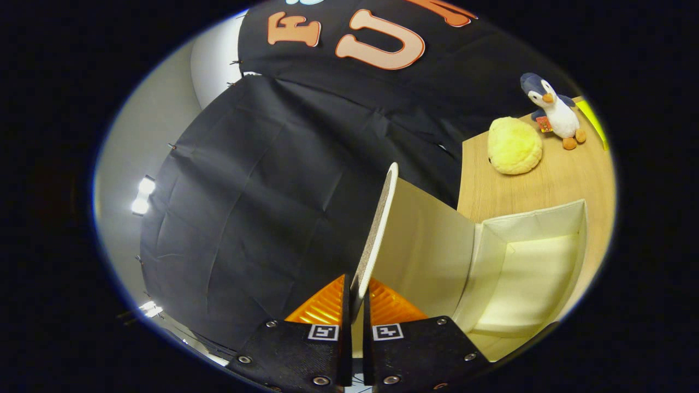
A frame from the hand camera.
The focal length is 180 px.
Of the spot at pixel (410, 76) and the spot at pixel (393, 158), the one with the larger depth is the spot at pixel (393, 158).
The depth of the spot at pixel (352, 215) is 77.2 centimetres.
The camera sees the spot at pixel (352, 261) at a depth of 74.6 centimetres.
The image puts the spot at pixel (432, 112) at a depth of 69.9 centimetres.
